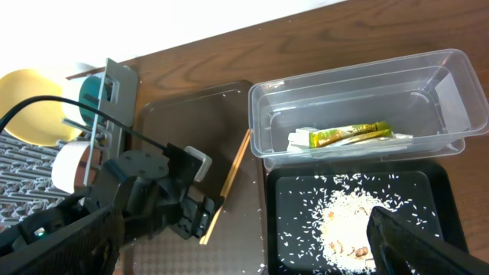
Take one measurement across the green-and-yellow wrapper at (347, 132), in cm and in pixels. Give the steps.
Physical size ≈ 12.7 cm
Edge pixels: (310, 141), (386, 123)
Apparent size = √((386 - 310)² + (141 - 123)²) = 78 px
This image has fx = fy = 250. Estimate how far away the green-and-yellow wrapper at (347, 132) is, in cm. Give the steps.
Depth = focal length × physical size / apparent size = 250 × 12.7 / 78 = 40.7 cm
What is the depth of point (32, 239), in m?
0.235
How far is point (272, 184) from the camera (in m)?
0.462
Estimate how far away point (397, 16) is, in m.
0.503
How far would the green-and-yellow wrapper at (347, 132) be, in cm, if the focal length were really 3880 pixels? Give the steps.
Depth = focal length × physical size / apparent size = 3880 × 12.7 / 78 = 631.7 cm
